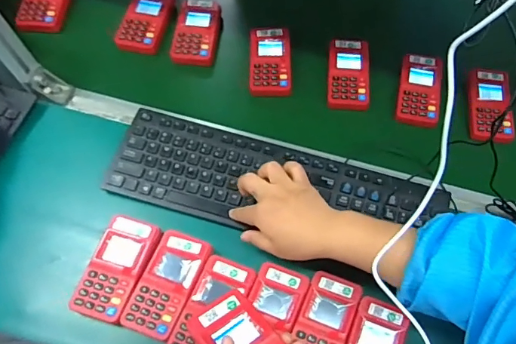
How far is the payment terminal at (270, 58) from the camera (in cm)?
67.0
